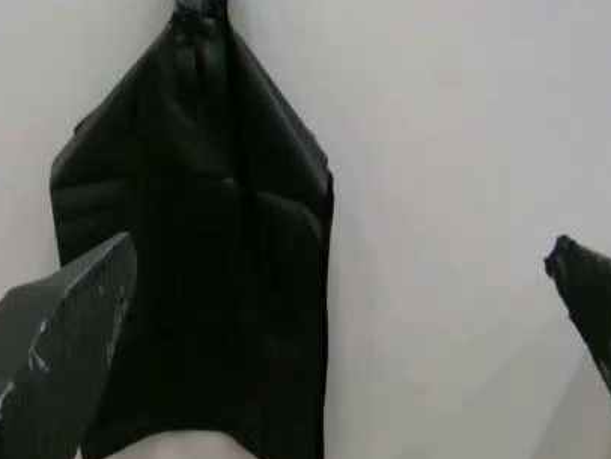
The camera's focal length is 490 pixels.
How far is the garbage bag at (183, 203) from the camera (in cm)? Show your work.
Actual size ≈ 27.3 cm
Opposite edges: (51, 199), (332, 209)
Size in the image = √((332 − 51)² + (209 − 199)²) = 281 px
Depth = focal length × actual size ÷ size in the image = 490 × 27.3 ÷ 281 = 47.6 cm
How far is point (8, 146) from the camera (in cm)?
53.7
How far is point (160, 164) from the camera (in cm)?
51.0
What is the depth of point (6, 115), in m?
0.530
